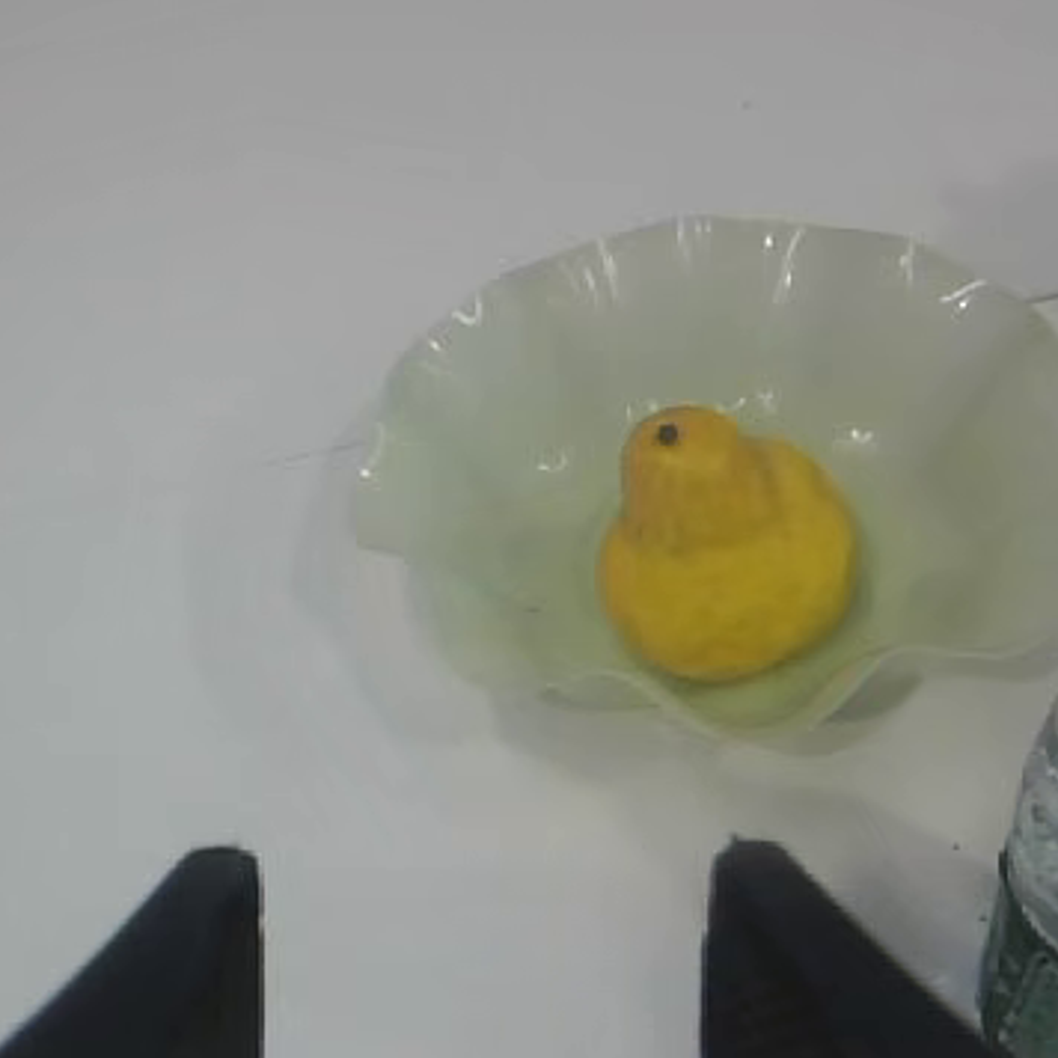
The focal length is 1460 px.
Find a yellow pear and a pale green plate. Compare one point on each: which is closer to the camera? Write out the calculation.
Yellow pear: pixel (726, 560), depth ~ 39.6 cm
Pale green plate: pixel (970, 441), depth ~ 45.9 cm
Comparison: 39.6 < 45.9
Closer to the camera: yellow pear
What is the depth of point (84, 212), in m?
0.665
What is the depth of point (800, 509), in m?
0.402
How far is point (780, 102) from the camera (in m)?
0.652
